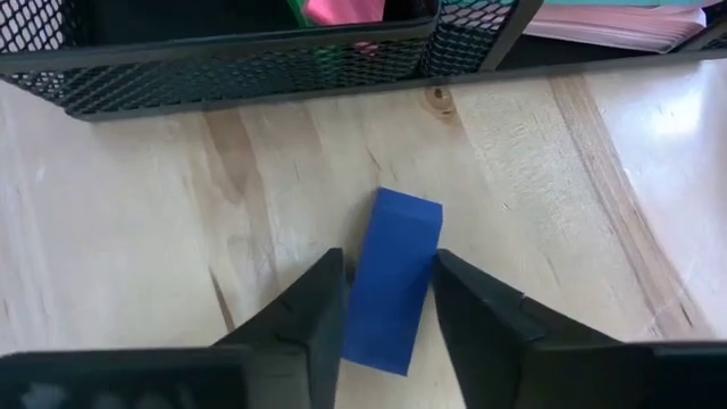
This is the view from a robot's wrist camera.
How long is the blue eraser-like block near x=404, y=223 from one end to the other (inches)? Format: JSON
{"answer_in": 1.8}
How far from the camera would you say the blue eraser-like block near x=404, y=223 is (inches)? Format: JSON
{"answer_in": 4.0}
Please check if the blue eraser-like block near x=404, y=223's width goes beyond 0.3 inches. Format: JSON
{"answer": true}
